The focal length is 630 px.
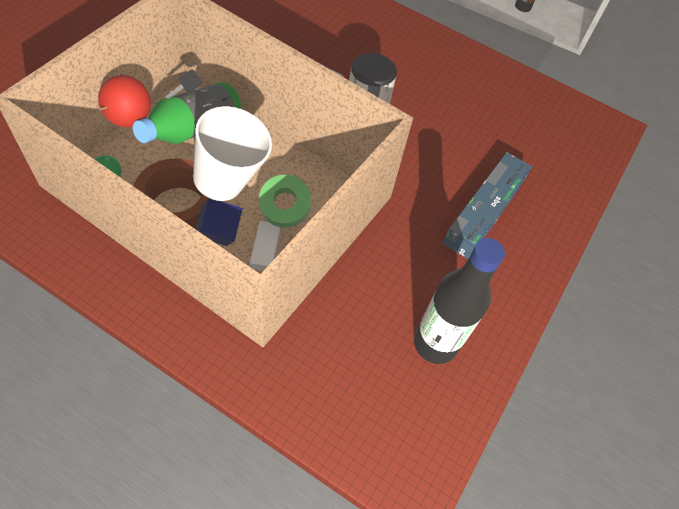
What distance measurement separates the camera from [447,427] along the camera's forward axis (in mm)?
758

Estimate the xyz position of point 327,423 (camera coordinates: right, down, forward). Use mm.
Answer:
(-15, 202, 746)

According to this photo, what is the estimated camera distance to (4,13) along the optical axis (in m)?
1.046

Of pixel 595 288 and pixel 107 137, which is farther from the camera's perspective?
pixel 595 288

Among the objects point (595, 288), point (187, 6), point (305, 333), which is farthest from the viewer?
point (595, 288)

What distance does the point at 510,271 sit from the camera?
88.1 cm

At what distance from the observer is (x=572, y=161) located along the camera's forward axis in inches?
39.34

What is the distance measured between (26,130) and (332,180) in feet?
1.339

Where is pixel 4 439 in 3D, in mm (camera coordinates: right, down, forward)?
(-716, 395, 1338)

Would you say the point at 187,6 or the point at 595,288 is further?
the point at 595,288

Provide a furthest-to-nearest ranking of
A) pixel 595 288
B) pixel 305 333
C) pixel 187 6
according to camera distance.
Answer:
1. pixel 595 288
2. pixel 187 6
3. pixel 305 333

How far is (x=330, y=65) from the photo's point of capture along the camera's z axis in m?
1.058

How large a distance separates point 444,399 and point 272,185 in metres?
0.361

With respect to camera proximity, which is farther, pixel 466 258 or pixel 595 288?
pixel 595 288

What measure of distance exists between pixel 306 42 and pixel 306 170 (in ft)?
0.920

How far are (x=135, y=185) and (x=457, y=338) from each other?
1.518 feet

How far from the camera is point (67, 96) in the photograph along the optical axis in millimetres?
818

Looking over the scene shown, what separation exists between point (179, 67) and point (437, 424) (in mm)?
662

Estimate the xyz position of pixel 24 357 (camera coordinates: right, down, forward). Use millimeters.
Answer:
(-722, 236, 1432)

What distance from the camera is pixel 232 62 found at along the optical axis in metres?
0.913

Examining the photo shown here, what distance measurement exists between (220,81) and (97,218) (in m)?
0.294

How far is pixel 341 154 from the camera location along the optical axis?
0.911m

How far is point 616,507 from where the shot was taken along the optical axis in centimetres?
138.8
